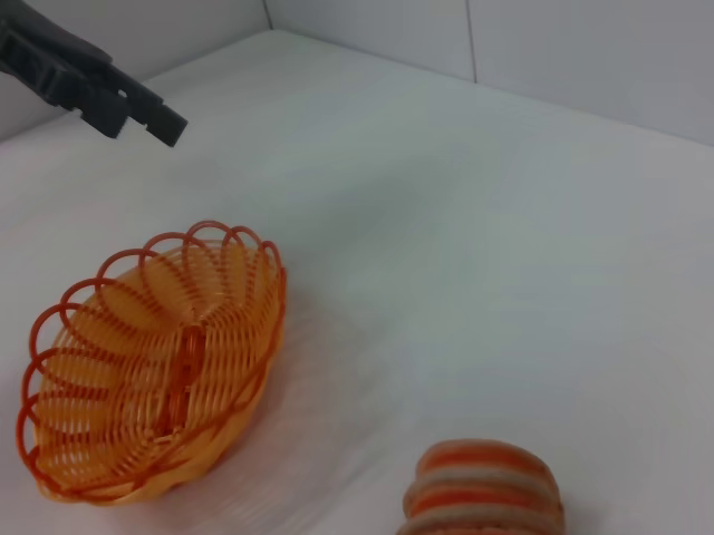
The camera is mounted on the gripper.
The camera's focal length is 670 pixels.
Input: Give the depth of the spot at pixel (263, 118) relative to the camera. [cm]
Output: approximately 64.8 centimetres
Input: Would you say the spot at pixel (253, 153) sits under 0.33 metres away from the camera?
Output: nope
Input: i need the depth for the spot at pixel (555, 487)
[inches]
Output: approximately 9.8 inches
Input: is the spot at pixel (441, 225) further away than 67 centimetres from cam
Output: nope
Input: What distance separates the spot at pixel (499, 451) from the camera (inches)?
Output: approximately 9.8 inches
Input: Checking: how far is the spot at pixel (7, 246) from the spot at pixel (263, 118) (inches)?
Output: approximately 9.8 inches
